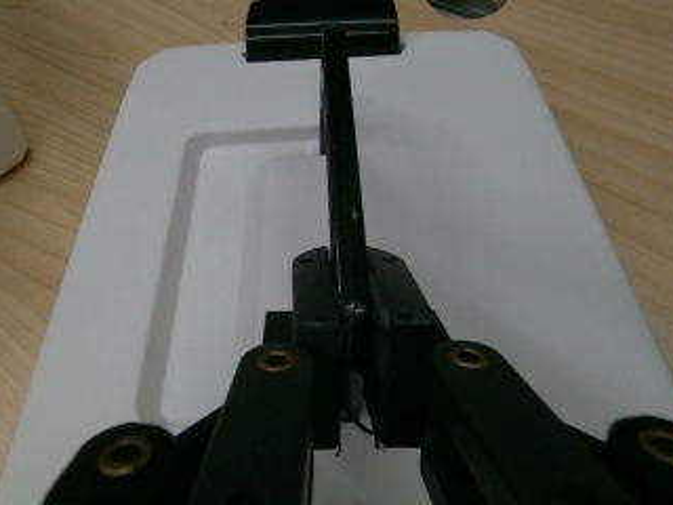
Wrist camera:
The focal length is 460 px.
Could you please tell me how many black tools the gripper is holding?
The gripper is holding one black tool.
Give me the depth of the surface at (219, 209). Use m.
about 0.18m
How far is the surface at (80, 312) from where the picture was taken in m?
about 0.15m
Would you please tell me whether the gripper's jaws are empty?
No, the jaws are holding a thin black object.
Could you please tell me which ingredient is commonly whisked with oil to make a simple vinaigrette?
Vinegar
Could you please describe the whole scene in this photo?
A black gripper is holding a thin black tool with a wide crosspiece at its far end. Beneath it is a flat white object with angled corners and a recessed area, resting on a light wood-grain surface. Parts of other objects can be seen at the edges of the photo.
